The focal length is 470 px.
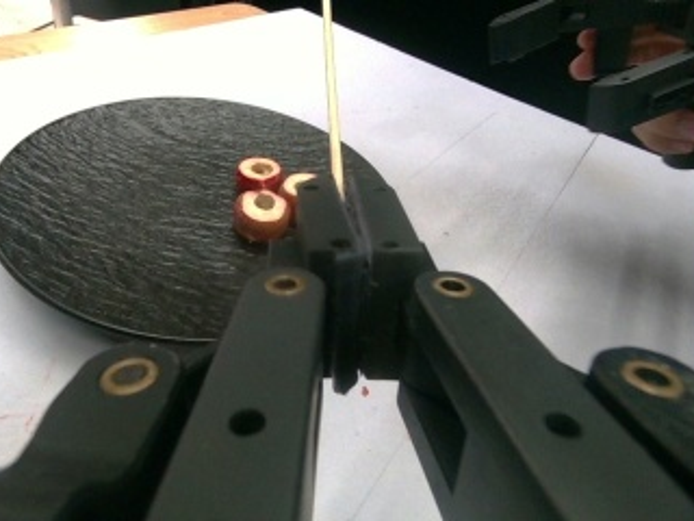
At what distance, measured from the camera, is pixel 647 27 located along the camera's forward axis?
26.6 centimetres

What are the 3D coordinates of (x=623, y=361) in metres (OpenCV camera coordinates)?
(0.038, 0.014, 0.068)

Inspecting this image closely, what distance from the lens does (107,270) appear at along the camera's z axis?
19.9cm

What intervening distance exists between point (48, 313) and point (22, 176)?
7.7 centimetres

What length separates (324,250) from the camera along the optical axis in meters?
0.092

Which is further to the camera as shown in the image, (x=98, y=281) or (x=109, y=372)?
(x=98, y=281)

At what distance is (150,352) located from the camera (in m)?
0.065

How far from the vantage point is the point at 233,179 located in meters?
0.280

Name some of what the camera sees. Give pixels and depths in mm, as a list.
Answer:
- plate (111, 229): 222 mm

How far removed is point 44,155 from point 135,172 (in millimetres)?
46

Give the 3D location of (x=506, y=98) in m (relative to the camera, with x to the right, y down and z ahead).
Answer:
(0.170, -0.174, 0.520)

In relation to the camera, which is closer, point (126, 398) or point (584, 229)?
point (126, 398)

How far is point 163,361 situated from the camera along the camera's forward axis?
0.208 feet

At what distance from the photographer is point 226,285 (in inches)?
8.42

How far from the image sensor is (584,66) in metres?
0.287

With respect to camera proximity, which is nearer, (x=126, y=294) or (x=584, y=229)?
(x=126, y=294)

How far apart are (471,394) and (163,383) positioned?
4.0 centimetres

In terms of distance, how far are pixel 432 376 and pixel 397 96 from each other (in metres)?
0.422
